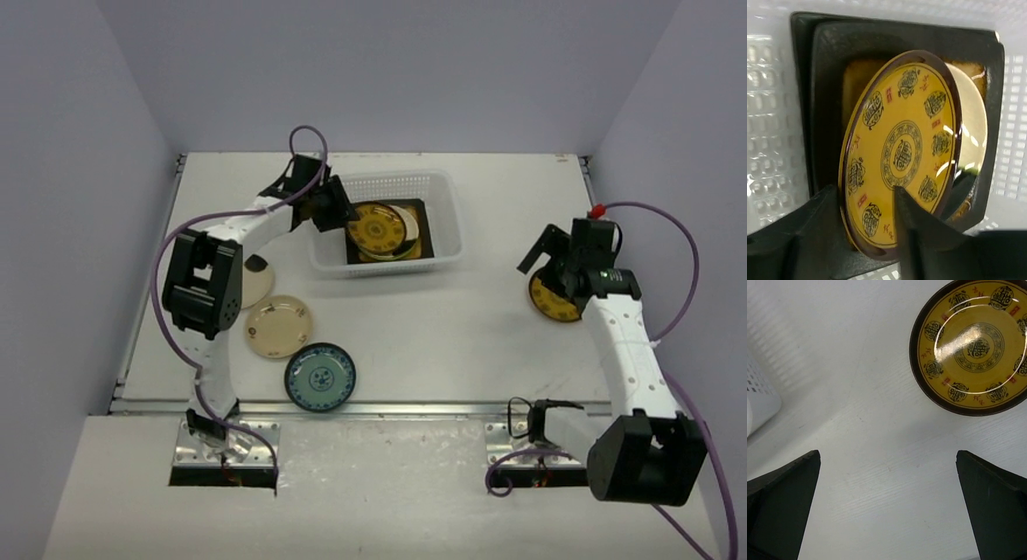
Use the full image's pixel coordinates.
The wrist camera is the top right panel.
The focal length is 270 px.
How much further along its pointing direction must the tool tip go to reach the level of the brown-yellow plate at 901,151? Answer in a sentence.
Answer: In the gripper's forward direction, the gap from the tips to the brown-yellow plate at 901,151 measures 54 mm.
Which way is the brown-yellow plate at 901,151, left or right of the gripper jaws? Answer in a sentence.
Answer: With the gripper as reference, the brown-yellow plate at 901,151 sits to the right.
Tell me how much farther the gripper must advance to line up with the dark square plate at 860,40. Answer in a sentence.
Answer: Along the gripper's pointing direction, the dark square plate at 860,40 lies ahead of the fingertips by 85 mm.
